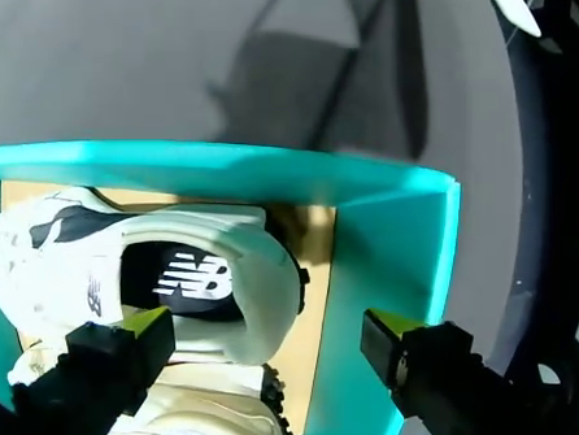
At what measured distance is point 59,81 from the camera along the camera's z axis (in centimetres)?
18.1

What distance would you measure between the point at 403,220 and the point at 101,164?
0.432 feet

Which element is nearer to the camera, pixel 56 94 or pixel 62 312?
pixel 62 312

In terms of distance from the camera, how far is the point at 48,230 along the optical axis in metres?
0.124

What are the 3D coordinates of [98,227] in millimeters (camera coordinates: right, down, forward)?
(-98, 6, 116)

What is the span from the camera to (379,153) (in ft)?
0.777

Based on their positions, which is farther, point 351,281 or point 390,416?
point 351,281

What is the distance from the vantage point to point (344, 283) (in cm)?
19.8

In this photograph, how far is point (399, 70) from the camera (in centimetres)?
23.4

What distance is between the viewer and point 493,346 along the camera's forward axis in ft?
0.969

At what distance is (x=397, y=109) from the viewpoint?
23.7 cm

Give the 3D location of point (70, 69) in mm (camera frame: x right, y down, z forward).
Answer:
(-222, -151, 182)

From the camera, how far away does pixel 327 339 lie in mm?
219

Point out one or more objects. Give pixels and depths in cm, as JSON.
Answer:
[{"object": "shoe", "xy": [49, 259], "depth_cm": 11.0}]

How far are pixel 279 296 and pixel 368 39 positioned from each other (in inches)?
9.99

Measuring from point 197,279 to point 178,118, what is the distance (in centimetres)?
13.4

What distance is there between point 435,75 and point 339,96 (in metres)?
0.126

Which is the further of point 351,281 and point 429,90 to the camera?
point 429,90
